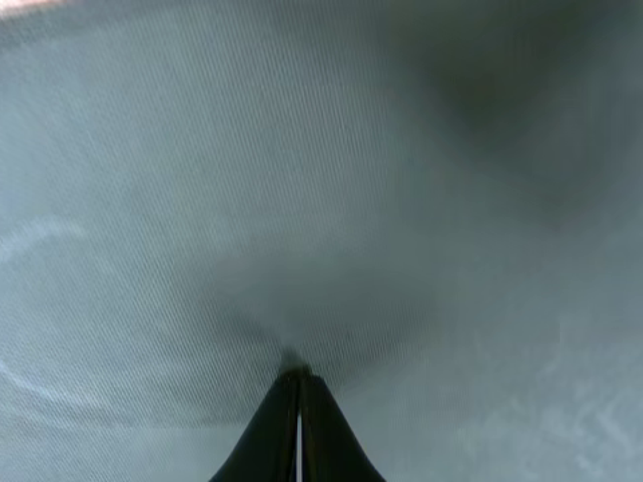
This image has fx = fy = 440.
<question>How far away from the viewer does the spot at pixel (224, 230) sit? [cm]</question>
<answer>8 cm</answer>
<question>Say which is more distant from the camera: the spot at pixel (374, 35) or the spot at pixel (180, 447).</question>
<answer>the spot at pixel (180, 447)</answer>
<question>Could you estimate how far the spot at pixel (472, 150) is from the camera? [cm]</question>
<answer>8 cm</answer>
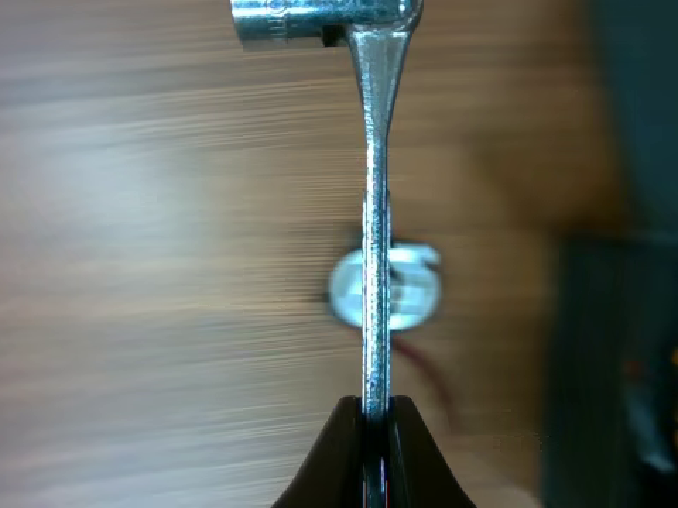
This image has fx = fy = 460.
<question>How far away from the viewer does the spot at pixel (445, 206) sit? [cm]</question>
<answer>27 cm</answer>
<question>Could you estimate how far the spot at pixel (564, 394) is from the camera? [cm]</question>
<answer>27 cm</answer>
